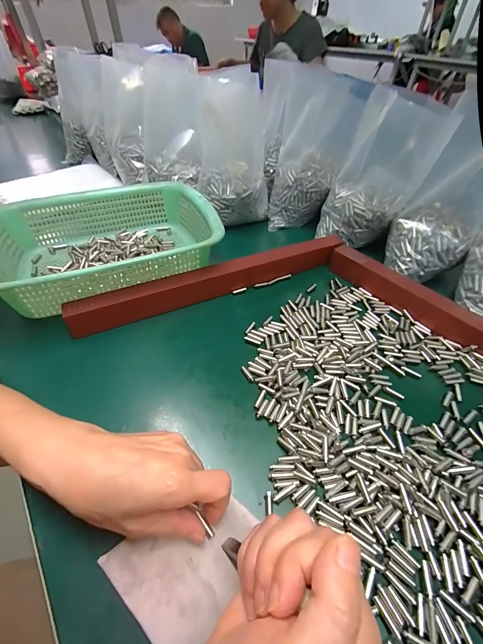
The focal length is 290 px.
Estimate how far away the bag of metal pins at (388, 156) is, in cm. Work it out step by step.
Edge pixels: (420, 96), (354, 248)
True span ≈ 25.1 cm
Apparent span = √((420 - 354)² + (248 - 96)²) = 166 px
Depth = focal length · true span / apparent span = 290 · 25.1 / 166 = 43.8 cm
